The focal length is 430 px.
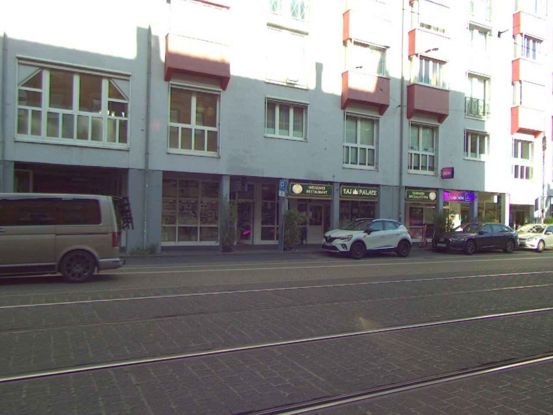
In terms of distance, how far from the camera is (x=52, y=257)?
8907mm

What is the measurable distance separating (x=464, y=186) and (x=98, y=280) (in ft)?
70.4

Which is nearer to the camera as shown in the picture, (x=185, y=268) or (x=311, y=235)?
(x=185, y=268)

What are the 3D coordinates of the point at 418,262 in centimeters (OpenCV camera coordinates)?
(468, 175, 1442)

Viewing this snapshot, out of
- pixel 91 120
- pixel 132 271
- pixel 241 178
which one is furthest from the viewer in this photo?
pixel 241 178

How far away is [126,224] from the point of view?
9.59 meters

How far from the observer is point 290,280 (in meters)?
8.81

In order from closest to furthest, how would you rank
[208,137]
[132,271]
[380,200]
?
1. [132,271]
2. [208,137]
3. [380,200]

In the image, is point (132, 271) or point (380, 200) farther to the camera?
point (380, 200)

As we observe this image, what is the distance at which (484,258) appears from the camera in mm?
16875

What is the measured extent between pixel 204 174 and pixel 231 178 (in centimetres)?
154

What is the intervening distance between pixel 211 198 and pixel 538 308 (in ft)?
51.0

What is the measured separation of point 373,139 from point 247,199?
6.92 meters

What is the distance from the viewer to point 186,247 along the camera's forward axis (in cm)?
1691

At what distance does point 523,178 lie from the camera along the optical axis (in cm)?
2773

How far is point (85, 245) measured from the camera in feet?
30.1

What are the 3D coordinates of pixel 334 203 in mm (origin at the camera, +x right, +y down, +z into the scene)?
(2686, -171, 20312)

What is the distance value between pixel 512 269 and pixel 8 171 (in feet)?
51.3

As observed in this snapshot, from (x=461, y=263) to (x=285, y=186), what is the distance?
25.3 ft

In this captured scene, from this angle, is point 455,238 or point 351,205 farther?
point 351,205

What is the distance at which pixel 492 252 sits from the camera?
20.6 m

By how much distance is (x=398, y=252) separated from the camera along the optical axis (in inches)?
746

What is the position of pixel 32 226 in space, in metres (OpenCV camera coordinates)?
(-5.11, 0.37, 8.77)
